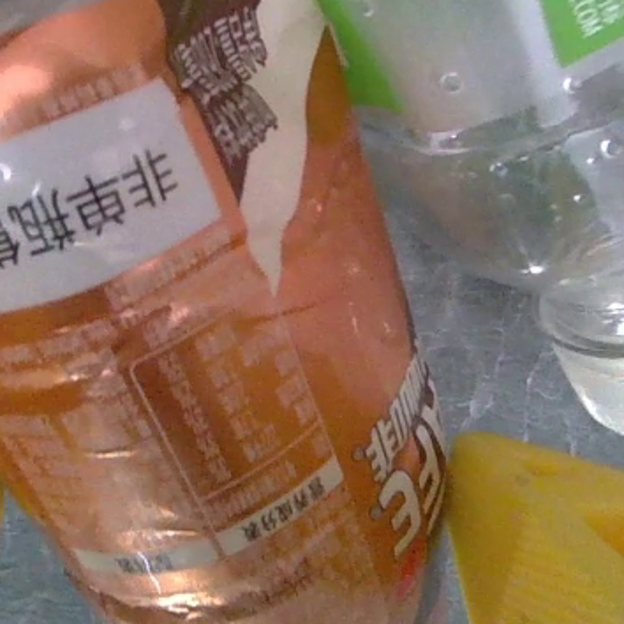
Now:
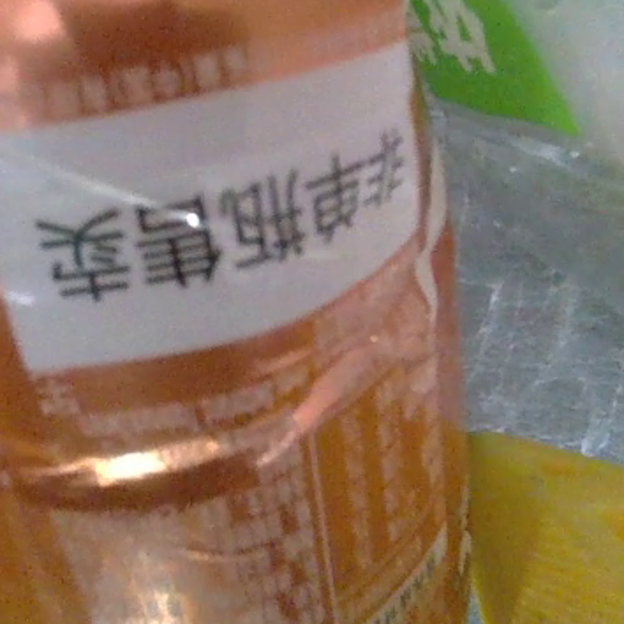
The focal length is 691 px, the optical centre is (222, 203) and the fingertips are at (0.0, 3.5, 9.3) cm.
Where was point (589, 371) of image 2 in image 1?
[474, 339]
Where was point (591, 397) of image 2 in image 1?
[476, 362]
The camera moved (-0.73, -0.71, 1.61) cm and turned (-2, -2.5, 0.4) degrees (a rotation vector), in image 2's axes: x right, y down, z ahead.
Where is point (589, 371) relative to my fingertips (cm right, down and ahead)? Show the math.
In image 1: (474, 339)
Lens distortion: small
Without the rotation = (474, 339) rotated by (2, 2.5, -0.4) degrees = (508, 314)
Parallax in x = 508 - 589 = -81 px
Pixels from centre = 508 - 222 = 286 px
Depth = (focal length * move right - pixels from centre * move ahead) / parallax = (691 * (-0.73) - 286 * 1.61) / (-81) = (-504.43 - 460.46) / (-81) = -964.89 / (-81) = 11.9 cm
Right of the camera = (x - centre x) * depth / focal length = (589 - 222) * 11.9 / 691 = 6.3 cm
Down from the camera = (y - centre y) * depth / focal length = (371 - 203) * 11.9 / 691 = 2.9 cm
From the fingertips = (right, down, depth) - fingertips = (6.3, 2.9, 11.9) - (0.0, 3.5, 9.3) = (6.3, -0.6, 2.6) cm
Between the fingers? no
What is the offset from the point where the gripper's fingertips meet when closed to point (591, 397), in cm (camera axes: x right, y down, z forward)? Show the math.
In image 1: (476, 362)
Lens distortion: small
Without the rotation = (476, 362) rotated by (2, 2.5, -0.4) degrees = (510, 337)
Parallax in x = 510 - 591 = -81 px
Pixels from centre = 510 - 222 = 288 px
Depth = (focal length * move right - pixels from centre * move ahead) / parallax = (691 * (-0.73) - 288 * 1.61) / (-81) = (-504.43 - 463.68) / (-81) = -968.11 / (-81) = 12.0 cm
Right of the camera = (x - centre x) * depth / focal length = (591 - 222) * 12.0 / 691 = 6.4 cm
Down from the camera = (y - centre y) * depth / focal length = (397 - 203) * 12.0 / 691 = 3.4 cm
From the fingertips = (right, down, depth) - fingertips = (6.4, 3.4, 12.0) - (0.0, 3.5, 9.3) = (6.4, -0.1, 2.7) cm
Between the fingers? no
